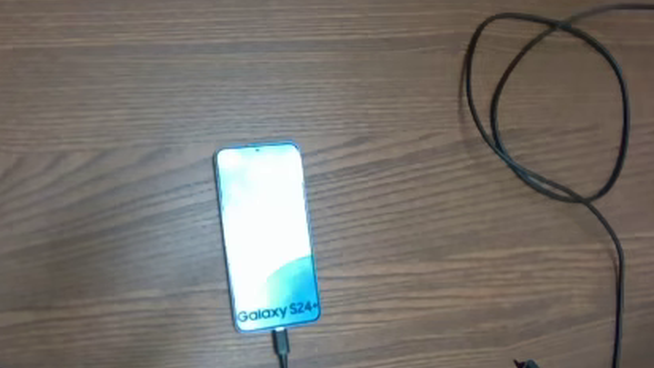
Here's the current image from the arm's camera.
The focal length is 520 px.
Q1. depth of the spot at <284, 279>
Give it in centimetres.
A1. 43.6 centimetres

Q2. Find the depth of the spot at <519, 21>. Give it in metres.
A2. 0.573 metres

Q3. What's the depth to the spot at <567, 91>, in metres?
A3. 0.579 metres

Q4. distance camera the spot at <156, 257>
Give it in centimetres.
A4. 41.2 centimetres

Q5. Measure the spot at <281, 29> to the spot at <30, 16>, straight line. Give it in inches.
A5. 8.5 inches

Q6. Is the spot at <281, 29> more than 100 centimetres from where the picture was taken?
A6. nope

